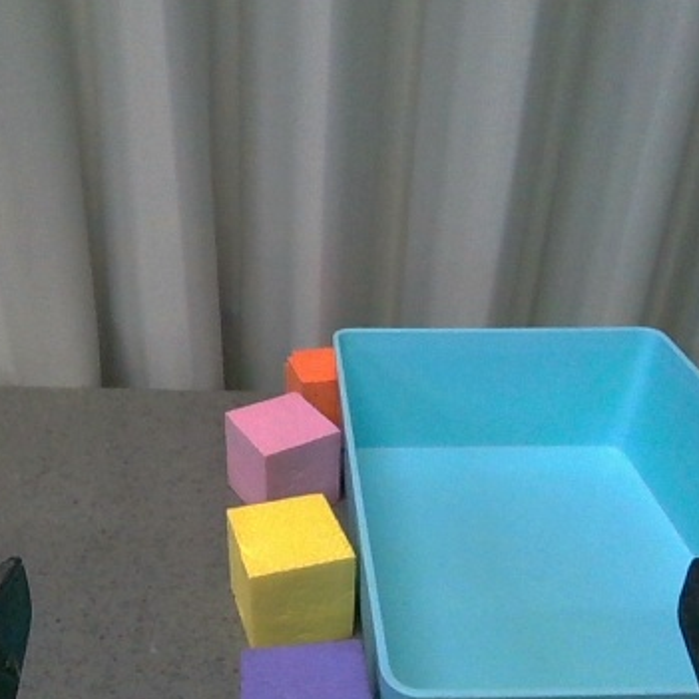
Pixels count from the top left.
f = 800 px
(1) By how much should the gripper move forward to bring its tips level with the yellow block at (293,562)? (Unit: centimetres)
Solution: Around 24.7cm forward.
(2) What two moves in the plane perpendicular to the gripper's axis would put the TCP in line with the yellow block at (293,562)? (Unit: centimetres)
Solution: It's 0.2cm right and 21.6cm down.
